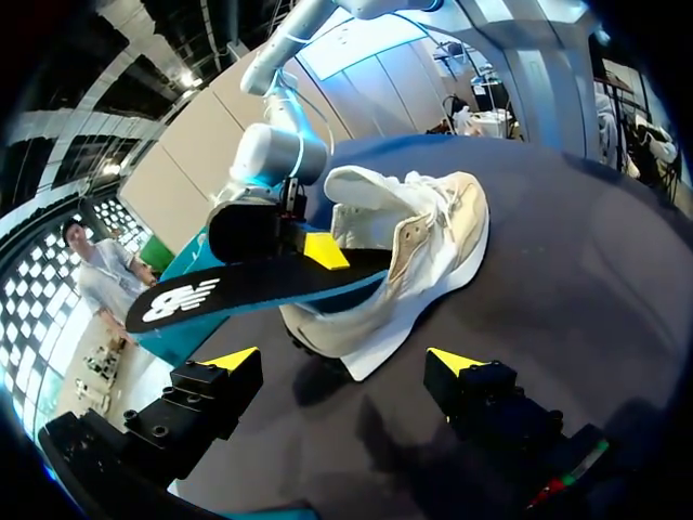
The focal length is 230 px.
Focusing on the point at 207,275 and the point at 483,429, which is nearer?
the point at 483,429

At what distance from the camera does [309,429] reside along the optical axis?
200mm

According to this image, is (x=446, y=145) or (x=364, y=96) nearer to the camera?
(x=446, y=145)

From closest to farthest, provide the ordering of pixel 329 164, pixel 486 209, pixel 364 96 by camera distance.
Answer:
pixel 486 209
pixel 329 164
pixel 364 96

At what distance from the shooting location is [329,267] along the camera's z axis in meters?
0.179

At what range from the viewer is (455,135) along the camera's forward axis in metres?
0.466

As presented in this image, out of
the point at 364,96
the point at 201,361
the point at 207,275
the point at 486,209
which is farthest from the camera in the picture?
the point at 364,96

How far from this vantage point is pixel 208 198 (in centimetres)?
207.9

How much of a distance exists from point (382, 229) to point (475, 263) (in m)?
0.106

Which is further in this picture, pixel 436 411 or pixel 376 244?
pixel 376 244

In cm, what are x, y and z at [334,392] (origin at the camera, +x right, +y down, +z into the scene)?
(-1.1, 13.7, 22.0)

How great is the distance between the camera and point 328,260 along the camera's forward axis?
0.184 meters

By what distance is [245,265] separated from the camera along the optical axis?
0.526 ft

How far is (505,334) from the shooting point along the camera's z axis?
0.541 ft

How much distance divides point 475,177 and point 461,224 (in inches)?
7.64

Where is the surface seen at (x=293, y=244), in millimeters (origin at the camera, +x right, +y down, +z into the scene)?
(-49, -21, 221)

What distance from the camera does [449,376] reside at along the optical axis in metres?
0.079

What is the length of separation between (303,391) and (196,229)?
2.610 m

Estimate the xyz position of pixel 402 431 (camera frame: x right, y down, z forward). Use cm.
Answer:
(5.1, 14.6, 15.8)

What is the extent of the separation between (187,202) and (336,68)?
6.559 feet

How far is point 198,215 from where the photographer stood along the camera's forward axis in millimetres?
2130

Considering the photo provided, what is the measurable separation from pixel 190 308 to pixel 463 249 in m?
0.231

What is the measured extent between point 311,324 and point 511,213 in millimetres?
282
